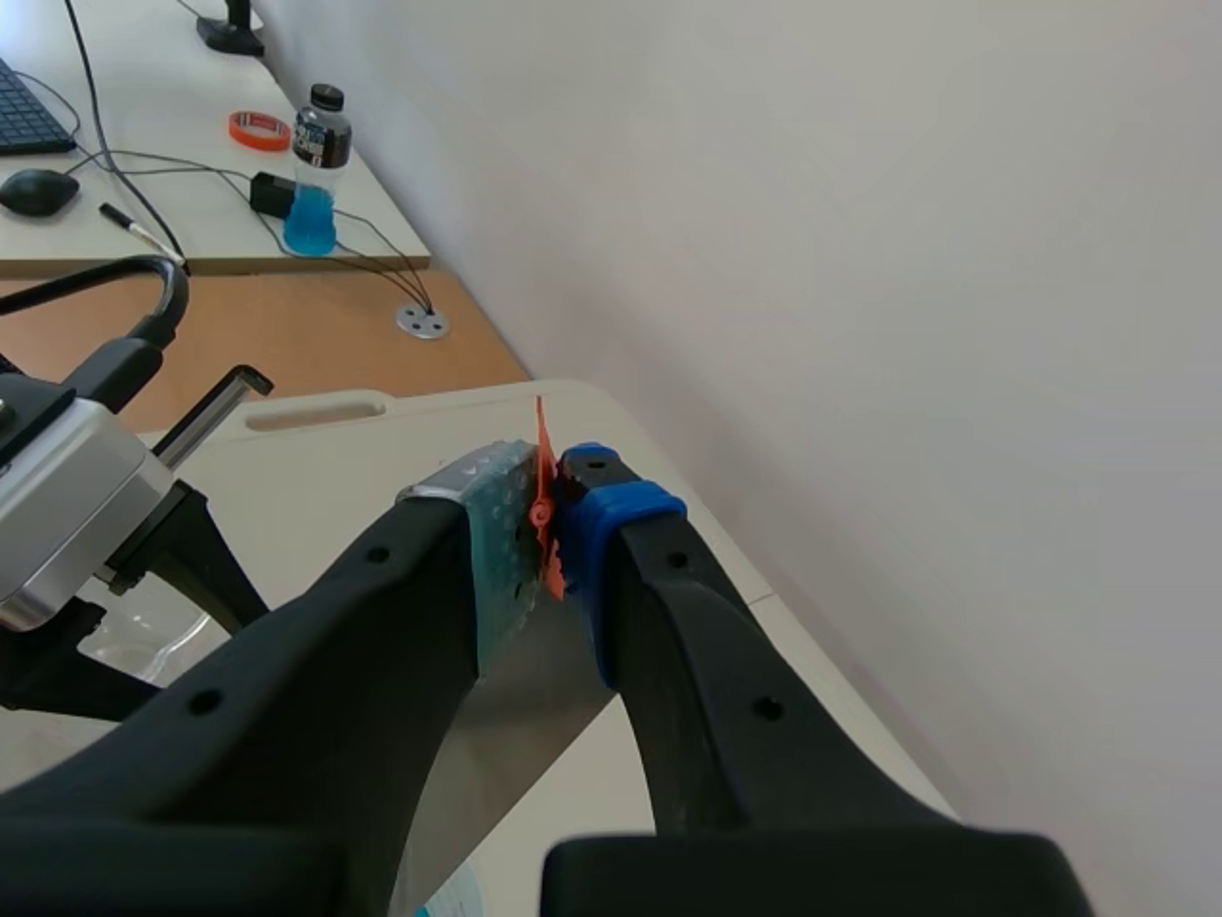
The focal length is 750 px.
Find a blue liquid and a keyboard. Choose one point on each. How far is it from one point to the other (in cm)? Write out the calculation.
Blue liquid: at (312, 214), depth ≈ 100.7 cm
Keyboard: at (31, 138), depth ≈ 95.0 cm
Gap in the image plane ≈ 35.1 cm
Depth gap = 100.7 − 95.0 = 5.7 cm
Total distance = √(gap in the image plane² + depth gap²) = √(35.1² + 5.7²) = 35.6 cm
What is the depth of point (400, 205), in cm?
123.4
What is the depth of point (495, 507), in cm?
11.2
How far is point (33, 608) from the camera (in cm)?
18.1
